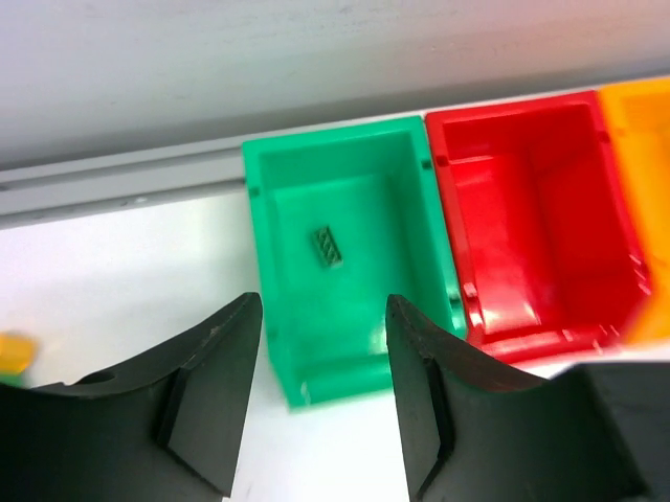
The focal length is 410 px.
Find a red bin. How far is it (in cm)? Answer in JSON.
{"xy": [552, 269], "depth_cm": 32.8}
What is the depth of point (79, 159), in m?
0.381
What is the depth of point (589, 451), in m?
0.033
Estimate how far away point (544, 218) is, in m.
0.334
